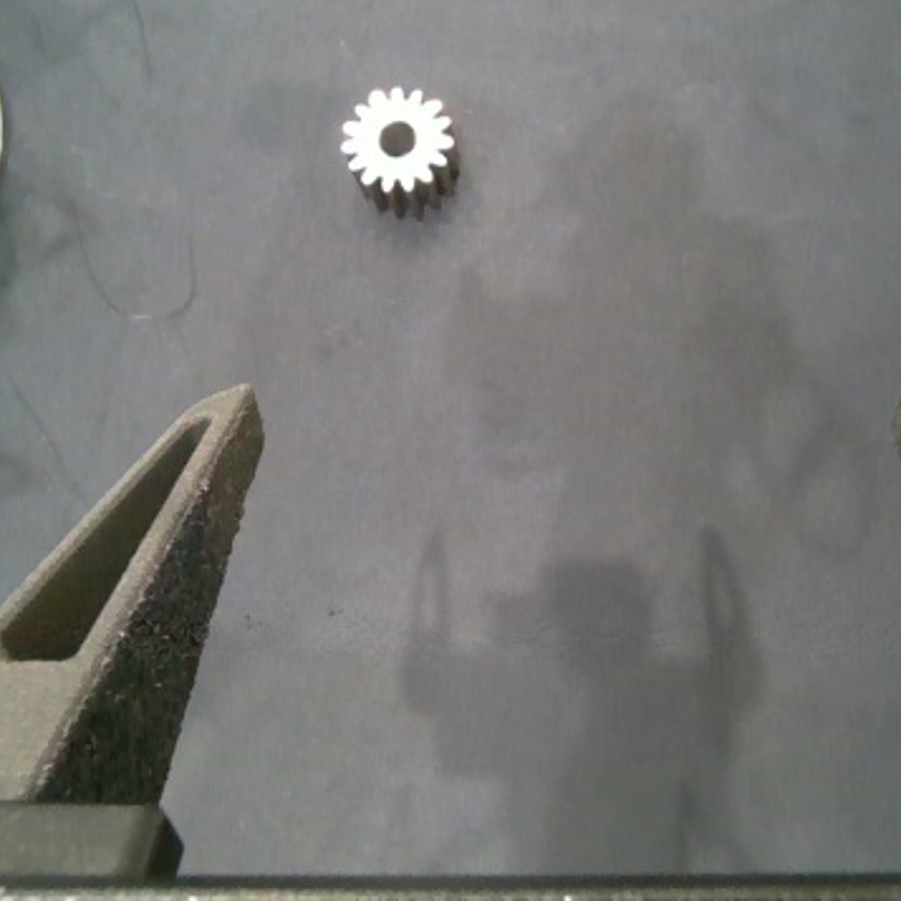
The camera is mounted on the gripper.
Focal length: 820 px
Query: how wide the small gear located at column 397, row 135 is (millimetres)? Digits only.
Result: 42
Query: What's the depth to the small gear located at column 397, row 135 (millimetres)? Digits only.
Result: 315
